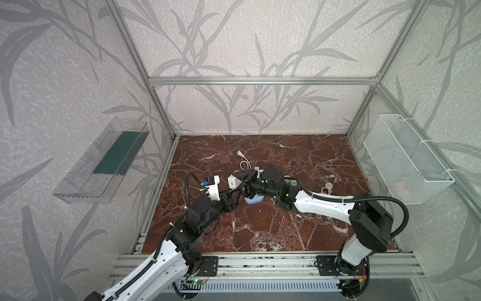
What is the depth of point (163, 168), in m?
1.124
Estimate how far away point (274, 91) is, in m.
1.047
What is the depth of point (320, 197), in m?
0.548
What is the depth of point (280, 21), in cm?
78.7
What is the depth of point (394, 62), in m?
0.880
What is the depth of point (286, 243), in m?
0.813
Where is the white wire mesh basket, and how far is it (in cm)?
(418, 179), 61.5 cm
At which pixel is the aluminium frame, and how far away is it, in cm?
(300, 266), 76.8 cm
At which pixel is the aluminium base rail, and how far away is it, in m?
(235, 266), 0.767 m
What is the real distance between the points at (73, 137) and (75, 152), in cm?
4.8
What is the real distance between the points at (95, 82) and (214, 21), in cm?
52.1
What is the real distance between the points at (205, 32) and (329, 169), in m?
0.937
